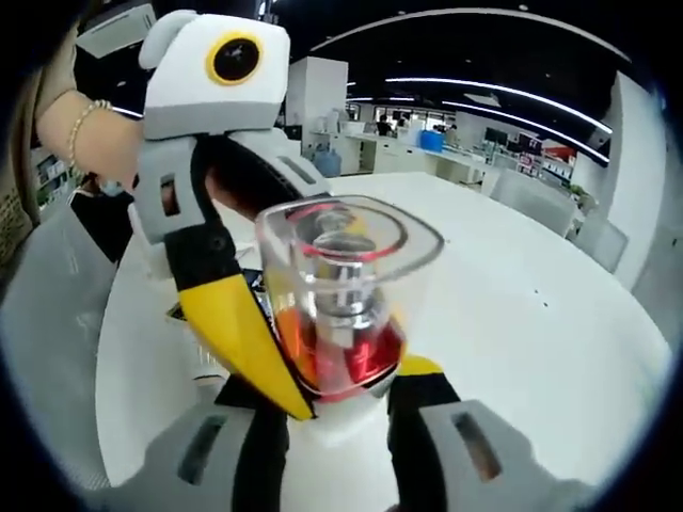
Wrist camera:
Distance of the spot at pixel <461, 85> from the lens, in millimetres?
About 3424 mm
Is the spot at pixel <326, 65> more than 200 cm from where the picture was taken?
Yes
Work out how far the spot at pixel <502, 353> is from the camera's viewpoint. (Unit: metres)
About 0.185 m
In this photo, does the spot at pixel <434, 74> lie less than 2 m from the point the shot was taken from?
No
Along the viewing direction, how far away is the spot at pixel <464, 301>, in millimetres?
About 259 mm
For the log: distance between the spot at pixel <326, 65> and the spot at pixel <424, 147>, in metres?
About 3.068 m
